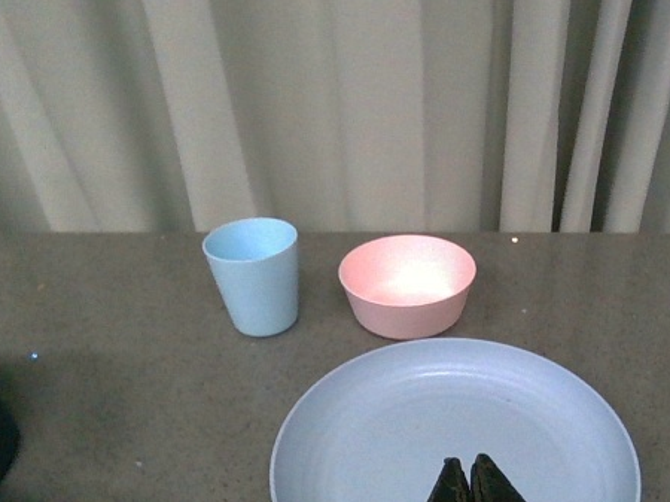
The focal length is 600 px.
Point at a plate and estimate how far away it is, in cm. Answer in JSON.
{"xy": [364, 443], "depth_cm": 40.2}
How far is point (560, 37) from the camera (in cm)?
54.6
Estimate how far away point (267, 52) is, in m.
0.582
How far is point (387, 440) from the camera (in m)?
0.405
